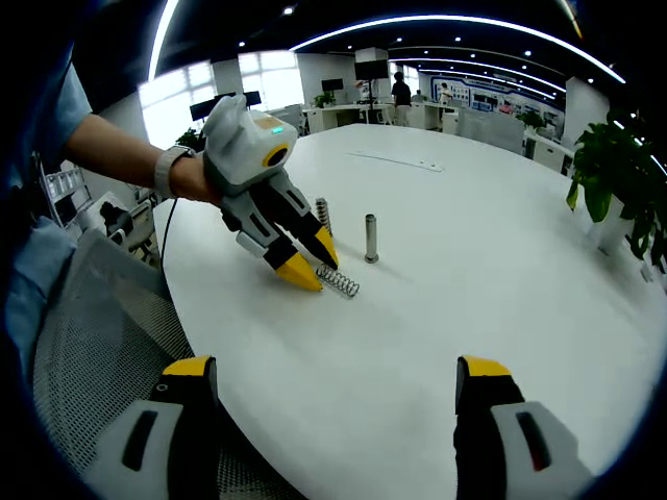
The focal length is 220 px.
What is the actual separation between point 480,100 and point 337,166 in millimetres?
6926

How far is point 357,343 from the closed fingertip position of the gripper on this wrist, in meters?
0.064

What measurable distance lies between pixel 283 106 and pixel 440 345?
17.857ft

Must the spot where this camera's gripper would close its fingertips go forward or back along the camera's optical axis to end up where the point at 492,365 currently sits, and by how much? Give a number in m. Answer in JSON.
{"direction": "back", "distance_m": 0.049}

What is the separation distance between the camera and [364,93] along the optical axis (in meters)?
3.843

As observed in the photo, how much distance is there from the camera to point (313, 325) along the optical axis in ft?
0.673

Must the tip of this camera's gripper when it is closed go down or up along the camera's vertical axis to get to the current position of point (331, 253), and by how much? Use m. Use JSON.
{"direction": "up", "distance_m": 0.066}

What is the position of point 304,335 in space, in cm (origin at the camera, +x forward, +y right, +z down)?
(19.7, -3.1, 7.4)

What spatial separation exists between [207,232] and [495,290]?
471 millimetres

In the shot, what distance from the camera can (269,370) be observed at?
0.172m

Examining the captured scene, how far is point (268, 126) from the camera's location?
0.494 feet

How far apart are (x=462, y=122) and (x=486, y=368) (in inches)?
58.31

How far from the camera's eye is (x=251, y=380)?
16.4cm

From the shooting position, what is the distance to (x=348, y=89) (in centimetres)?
481.6

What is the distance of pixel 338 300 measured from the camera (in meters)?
0.225

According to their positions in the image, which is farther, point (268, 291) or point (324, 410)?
point (268, 291)

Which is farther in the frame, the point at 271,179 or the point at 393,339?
the point at 271,179

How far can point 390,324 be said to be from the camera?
0.196 metres

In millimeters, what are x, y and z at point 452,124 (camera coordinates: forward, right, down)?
(2034, 1398, -1619)

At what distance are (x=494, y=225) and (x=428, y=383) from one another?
0.916ft

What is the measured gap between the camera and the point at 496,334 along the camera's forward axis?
0.538ft

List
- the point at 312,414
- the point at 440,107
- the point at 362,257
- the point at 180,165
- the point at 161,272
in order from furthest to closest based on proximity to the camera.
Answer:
the point at 440,107 → the point at 161,272 → the point at 362,257 → the point at 180,165 → the point at 312,414

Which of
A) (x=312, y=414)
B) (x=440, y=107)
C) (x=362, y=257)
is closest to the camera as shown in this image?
(x=312, y=414)

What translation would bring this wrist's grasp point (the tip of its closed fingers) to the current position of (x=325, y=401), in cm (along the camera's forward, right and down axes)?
(2.2, -1.3, 5.3)

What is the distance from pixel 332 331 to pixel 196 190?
193 millimetres

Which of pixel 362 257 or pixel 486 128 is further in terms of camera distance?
pixel 486 128

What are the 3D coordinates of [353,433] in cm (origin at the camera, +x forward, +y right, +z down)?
(12.5, 1.2, 13.2)
